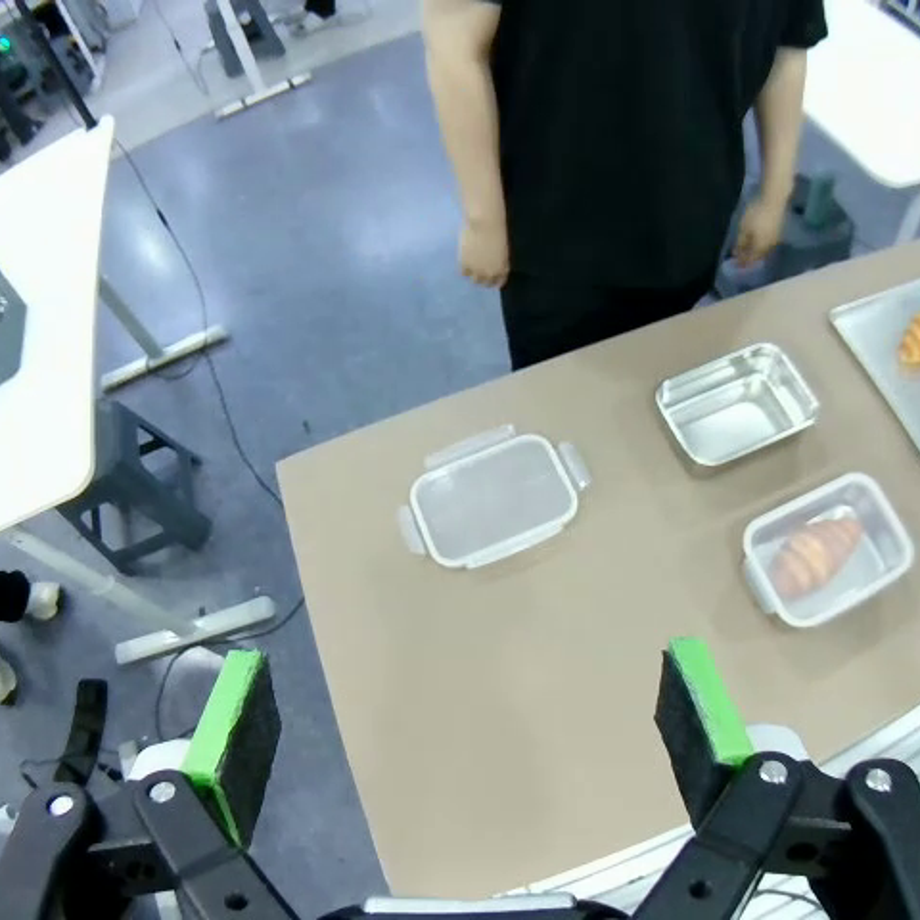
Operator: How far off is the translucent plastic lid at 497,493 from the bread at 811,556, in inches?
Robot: 14.9 in
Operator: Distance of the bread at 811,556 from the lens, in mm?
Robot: 712 mm
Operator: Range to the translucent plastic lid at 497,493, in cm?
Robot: 83.7 cm
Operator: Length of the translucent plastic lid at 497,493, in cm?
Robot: 22.7 cm
